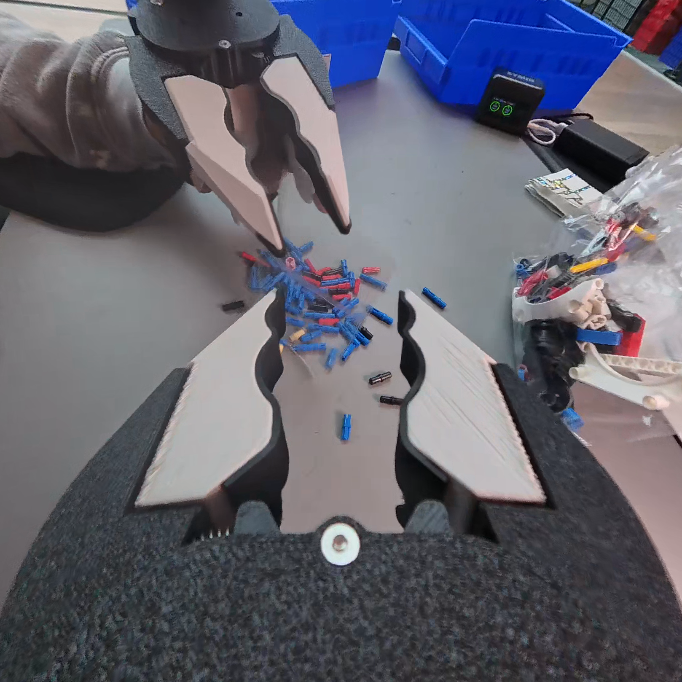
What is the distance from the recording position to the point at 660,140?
2.292 meters

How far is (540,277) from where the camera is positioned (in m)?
0.276

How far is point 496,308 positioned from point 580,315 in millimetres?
78

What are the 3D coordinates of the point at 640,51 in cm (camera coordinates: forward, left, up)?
(340.4, -316.6, 305.4)

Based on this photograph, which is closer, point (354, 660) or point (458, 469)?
point (354, 660)

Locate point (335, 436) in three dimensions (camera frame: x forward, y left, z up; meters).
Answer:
(0.218, 0.003, -0.060)

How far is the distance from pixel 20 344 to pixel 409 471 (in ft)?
0.863

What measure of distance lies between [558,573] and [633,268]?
0.828ft

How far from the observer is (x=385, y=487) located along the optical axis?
8.12 inches

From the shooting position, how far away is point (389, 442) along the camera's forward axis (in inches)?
8.68

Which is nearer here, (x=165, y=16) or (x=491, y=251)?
(x=165, y=16)

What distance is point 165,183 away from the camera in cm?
30.2

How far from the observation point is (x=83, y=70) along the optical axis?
0.230 m

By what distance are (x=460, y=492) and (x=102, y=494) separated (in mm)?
66

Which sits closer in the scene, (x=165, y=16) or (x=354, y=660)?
(x=354, y=660)

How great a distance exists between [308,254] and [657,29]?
17.369 ft

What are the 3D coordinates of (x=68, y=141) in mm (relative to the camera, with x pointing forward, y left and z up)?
(261, 213, 157)

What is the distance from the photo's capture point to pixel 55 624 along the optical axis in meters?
0.049

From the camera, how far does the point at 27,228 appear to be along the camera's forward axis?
0.875 feet

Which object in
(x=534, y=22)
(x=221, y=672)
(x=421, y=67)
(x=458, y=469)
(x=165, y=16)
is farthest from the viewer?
(x=534, y=22)

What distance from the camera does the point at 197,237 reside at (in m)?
0.288

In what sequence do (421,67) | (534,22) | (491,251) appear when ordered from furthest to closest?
1. (534,22)
2. (421,67)
3. (491,251)

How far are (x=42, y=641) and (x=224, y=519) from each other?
0.088 feet
